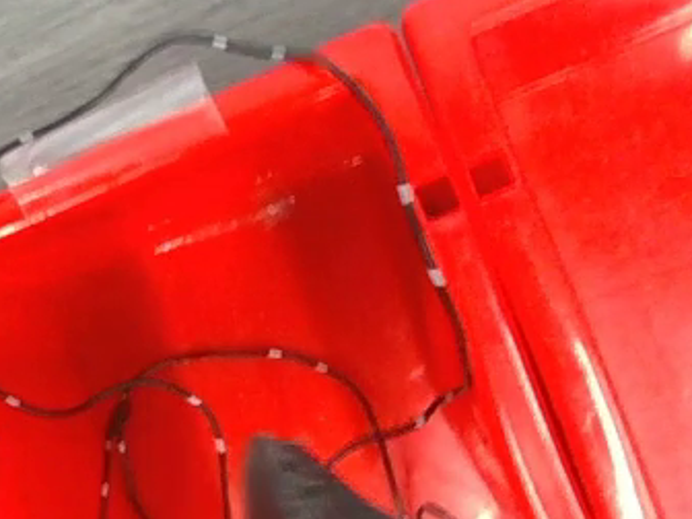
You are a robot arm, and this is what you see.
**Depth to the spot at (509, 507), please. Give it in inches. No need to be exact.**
10 inches

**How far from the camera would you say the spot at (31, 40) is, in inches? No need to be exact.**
10 inches

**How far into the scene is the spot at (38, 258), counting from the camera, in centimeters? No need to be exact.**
20 centimeters

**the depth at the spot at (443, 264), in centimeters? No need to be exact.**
17 centimeters

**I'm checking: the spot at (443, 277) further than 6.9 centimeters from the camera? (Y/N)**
Y

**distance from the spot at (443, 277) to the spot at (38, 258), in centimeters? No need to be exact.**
10 centimeters

